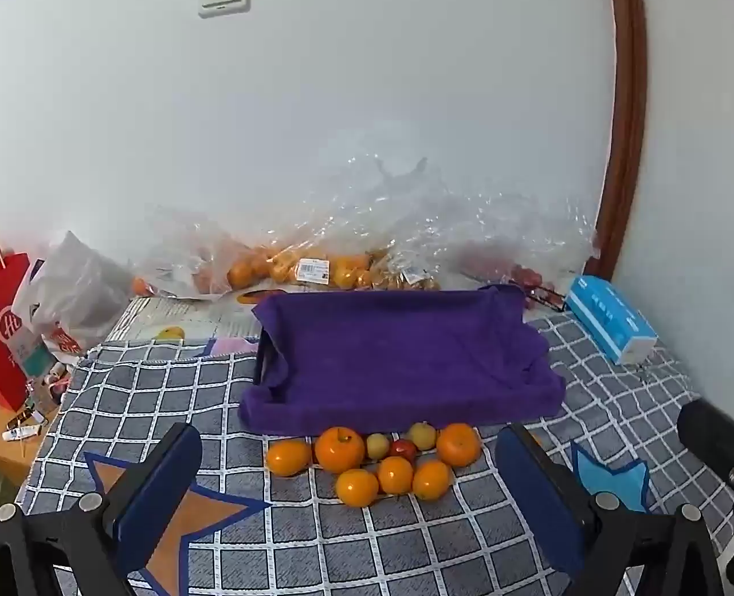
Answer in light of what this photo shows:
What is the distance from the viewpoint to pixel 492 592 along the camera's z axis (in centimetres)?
18.6

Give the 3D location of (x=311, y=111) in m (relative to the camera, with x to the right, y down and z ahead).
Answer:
(-0.089, -0.316, 0.529)

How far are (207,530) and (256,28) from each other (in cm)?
67.9

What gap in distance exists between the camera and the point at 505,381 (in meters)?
0.39

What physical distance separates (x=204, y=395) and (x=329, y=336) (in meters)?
0.18

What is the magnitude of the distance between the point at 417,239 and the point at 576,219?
0.33 metres

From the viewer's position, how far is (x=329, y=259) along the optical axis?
56.8cm

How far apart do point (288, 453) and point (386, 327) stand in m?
0.24

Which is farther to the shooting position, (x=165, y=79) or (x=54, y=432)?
(x=165, y=79)

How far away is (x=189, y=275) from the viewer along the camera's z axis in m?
0.47

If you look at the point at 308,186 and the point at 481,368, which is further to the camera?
the point at 308,186

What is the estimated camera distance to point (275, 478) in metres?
0.27

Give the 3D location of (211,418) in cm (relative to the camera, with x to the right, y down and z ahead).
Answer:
(-15.8, 12.1, 31.8)

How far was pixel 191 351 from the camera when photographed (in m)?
0.41

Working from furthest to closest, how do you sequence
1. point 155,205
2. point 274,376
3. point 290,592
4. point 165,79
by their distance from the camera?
point 155,205
point 165,79
point 274,376
point 290,592

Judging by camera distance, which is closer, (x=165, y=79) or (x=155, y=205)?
(x=165, y=79)

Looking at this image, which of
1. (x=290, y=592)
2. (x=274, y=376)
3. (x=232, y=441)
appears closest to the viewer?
(x=290, y=592)

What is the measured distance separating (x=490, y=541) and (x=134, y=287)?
0.62 metres

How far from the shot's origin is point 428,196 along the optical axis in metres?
0.55

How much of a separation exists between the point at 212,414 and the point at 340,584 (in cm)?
21.1

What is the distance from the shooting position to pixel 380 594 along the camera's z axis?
0.19 meters

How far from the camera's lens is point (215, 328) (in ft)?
1.51

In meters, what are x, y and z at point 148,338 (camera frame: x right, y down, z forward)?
(-0.307, 0.052, 0.426)
